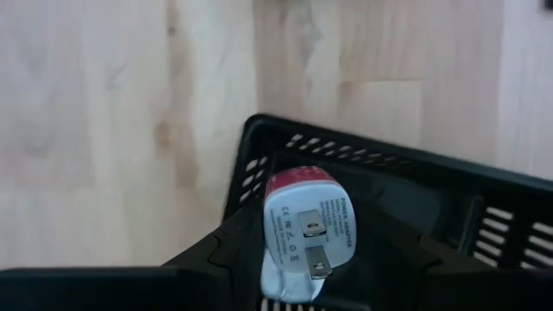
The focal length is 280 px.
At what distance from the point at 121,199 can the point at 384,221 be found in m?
0.139

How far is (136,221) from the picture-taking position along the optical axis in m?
0.157

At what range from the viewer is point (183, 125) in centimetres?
15.2

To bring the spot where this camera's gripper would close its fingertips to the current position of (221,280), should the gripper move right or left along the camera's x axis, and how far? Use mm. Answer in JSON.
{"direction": "left", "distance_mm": 21}

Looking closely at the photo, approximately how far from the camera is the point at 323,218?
3.52 inches

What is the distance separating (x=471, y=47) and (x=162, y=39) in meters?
0.167

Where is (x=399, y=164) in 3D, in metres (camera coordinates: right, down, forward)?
(0.059, 0.003, 0.136)

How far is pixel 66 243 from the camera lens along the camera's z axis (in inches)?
6.17

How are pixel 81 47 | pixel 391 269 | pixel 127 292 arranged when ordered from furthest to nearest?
pixel 81 47 → pixel 391 269 → pixel 127 292

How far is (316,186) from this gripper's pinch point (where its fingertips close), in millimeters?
23

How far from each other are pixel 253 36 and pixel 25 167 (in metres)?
0.142

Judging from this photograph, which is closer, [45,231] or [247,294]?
[247,294]

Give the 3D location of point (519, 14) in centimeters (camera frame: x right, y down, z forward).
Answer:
(13.2, -7.9, 15.2)

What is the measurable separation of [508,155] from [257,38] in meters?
0.158

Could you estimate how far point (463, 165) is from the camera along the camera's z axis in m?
0.116

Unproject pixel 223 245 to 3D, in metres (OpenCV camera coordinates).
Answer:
(-0.013, 0.021, 0.068)

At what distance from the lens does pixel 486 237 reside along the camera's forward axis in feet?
0.513

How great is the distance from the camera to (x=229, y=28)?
0.147 metres

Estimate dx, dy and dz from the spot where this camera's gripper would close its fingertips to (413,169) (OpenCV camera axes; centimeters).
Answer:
(5.9, -1.3, 3.3)

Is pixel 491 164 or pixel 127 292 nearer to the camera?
pixel 127 292

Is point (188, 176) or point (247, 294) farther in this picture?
point (188, 176)

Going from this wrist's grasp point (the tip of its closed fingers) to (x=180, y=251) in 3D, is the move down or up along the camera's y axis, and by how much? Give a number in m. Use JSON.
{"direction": "down", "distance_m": 0.034}

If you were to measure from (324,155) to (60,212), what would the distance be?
149mm

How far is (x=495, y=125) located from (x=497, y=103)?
0.042 ft

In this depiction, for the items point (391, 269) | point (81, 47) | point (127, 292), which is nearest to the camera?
point (127, 292)

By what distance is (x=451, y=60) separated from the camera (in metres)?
0.153

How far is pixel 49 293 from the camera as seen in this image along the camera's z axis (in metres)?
0.036
